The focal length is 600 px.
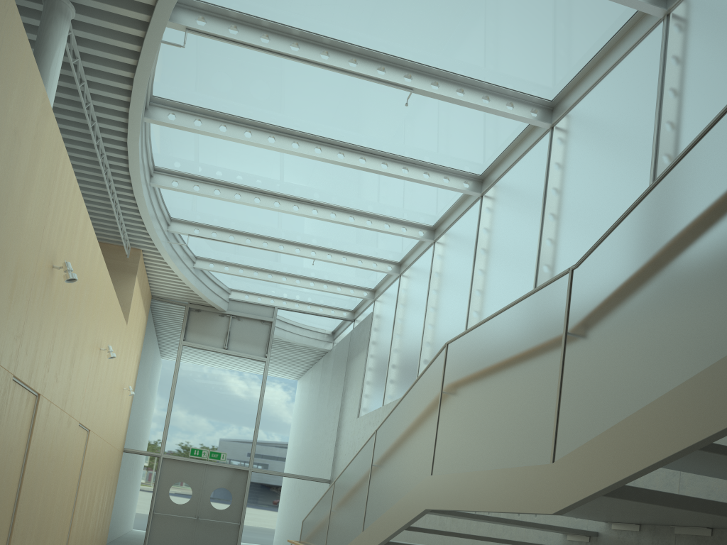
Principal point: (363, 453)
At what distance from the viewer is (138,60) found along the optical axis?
5.83m

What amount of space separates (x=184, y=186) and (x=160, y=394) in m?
5.62

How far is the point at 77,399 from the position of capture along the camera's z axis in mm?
7517

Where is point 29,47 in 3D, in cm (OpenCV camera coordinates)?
(-224, -272, 405)

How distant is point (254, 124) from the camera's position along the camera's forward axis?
7.54 metres

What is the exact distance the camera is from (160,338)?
13.7 m

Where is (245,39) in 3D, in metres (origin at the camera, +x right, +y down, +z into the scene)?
(-1.15, -4.02, 5.86)

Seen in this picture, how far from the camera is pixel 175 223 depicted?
10567 millimetres

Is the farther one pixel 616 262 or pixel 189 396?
pixel 189 396

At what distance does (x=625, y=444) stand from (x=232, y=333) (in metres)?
12.7

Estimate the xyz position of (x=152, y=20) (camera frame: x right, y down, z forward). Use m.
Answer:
(-1.83, -3.75, 5.24)

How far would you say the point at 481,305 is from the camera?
7.85 meters

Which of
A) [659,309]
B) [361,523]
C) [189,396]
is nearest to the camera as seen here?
[659,309]

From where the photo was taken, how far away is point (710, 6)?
15.3 ft

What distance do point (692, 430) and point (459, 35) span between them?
5454mm

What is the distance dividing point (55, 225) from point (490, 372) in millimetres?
4150

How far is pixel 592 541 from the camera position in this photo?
16.2ft

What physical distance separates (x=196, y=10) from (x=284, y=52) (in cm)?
88

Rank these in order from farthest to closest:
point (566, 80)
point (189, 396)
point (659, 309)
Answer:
point (189, 396)
point (566, 80)
point (659, 309)

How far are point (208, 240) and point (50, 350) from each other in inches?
247

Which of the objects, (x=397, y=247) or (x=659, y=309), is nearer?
(x=659, y=309)

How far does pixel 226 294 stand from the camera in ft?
45.9
